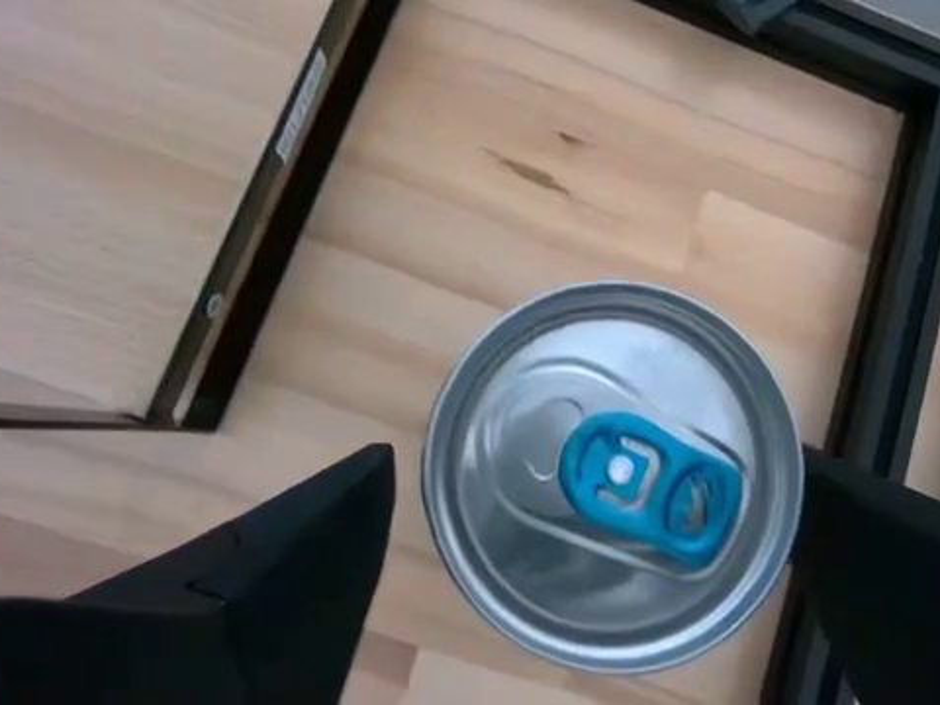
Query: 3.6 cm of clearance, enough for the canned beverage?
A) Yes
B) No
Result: B
